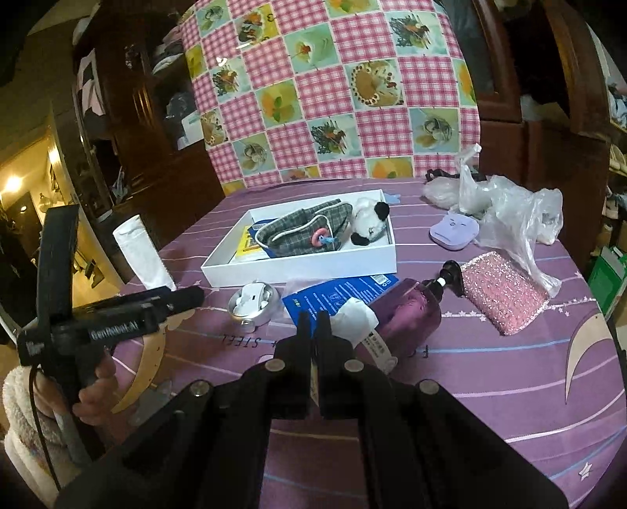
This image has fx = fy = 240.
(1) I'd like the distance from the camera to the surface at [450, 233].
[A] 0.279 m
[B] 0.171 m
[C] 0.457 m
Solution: A
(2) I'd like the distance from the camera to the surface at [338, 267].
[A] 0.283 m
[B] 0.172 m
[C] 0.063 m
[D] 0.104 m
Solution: A
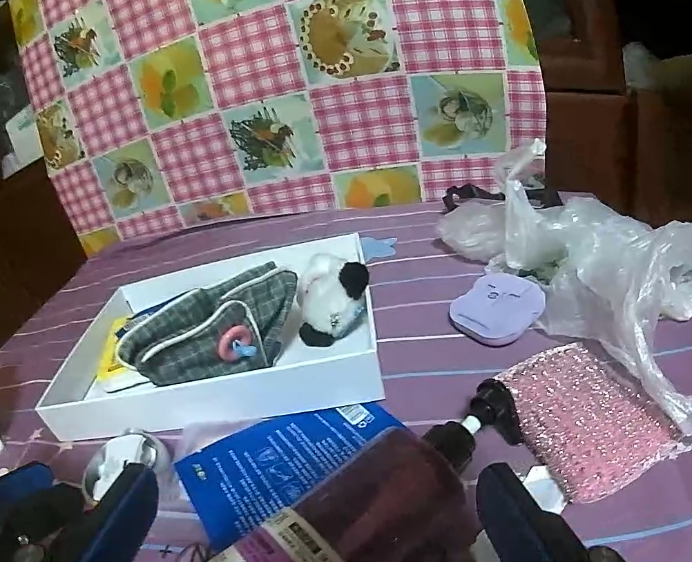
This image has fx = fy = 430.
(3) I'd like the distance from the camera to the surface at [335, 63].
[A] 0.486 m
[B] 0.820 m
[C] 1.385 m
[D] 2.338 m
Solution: A
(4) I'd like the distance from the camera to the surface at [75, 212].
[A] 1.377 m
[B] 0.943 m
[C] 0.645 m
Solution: C
